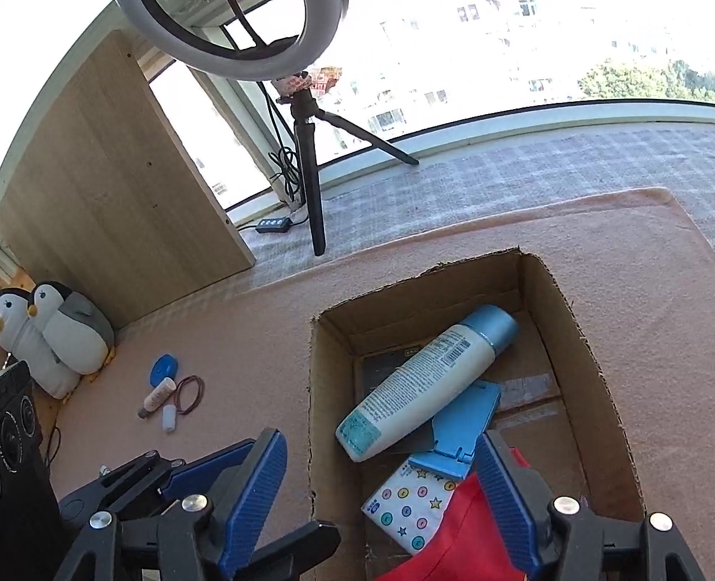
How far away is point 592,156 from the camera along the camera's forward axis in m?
0.35

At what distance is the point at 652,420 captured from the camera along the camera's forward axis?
0.526 feet

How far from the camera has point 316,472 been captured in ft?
0.61

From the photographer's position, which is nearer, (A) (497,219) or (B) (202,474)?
(B) (202,474)

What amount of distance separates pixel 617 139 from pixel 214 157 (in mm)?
623

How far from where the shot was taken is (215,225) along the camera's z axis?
439mm

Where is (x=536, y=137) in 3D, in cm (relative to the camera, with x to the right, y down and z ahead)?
(24.8, -23.1, 41.9)

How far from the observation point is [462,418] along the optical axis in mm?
205

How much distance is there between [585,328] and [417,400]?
0.487 feet

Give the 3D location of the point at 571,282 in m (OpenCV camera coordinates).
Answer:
(0.181, -0.013, 0.257)

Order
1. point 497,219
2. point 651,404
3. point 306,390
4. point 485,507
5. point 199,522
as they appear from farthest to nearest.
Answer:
point 497,219 > point 306,390 > point 651,404 > point 485,507 > point 199,522

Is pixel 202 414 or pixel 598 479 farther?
pixel 202 414

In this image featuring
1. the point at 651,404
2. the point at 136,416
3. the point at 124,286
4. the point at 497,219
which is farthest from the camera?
the point at 124,286

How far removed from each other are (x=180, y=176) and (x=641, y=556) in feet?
1.66

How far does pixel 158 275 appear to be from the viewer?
501 millimetres

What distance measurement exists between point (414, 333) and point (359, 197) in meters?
0.27

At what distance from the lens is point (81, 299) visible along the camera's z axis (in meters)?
0.50

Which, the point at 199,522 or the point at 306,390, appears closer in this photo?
the point at 199,522

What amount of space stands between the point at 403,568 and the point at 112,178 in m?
0.55

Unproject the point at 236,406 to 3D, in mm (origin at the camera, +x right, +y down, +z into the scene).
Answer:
(-125, 115, 325)

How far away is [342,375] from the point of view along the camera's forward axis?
0.26 meters

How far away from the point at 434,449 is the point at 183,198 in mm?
421

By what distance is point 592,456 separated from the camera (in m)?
0.15
